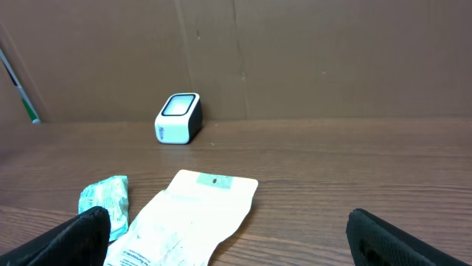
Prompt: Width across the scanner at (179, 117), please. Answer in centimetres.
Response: The scanner at (179, 117) is approximately 11.3 centimetres in width.

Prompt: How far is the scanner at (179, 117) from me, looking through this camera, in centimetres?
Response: Seen from the camera, the scanner at (179, 117) lies at a depth of 55.8 centimetres.

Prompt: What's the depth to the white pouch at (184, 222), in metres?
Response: The camera sees the white pouch at (184, 222) at a depth of 0.315 metres.

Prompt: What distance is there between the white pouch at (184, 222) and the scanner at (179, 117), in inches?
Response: A straight line from the white pouch at (184, 222) to the scanner at (179, 117) would be 11.6 inches long.

